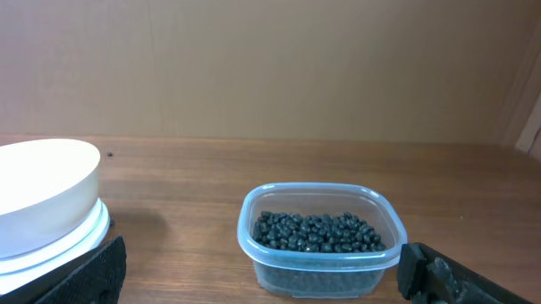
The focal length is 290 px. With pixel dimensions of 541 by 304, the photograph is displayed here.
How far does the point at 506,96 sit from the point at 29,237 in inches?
31.88

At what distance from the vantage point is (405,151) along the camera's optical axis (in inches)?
23.76

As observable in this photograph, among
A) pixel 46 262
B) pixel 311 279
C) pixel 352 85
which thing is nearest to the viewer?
pixel 311 279

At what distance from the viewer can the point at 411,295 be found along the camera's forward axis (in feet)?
0.30

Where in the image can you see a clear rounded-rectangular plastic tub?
(319, 257)

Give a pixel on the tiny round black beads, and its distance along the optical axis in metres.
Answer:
[319, 232], 0.292 metres

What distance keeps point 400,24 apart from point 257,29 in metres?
0.27

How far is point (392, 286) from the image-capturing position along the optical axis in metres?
0.31

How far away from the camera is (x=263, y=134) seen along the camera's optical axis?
0.64 metres

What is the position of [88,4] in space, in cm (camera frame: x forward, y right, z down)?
(52.7, -33.7, -27.3)

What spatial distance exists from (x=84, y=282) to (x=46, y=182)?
39.6 centimetres

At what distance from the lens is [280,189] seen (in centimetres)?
34.3

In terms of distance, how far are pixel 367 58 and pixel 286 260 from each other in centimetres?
45.7

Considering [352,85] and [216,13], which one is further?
[352,85]

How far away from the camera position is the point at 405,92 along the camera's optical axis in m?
0.60

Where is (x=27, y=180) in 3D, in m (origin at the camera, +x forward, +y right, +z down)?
(0.371, -0.317, 0.037)

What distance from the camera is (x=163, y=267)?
1.059 ft

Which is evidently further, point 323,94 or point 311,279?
point 323,94

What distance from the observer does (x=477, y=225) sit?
39.7 cm
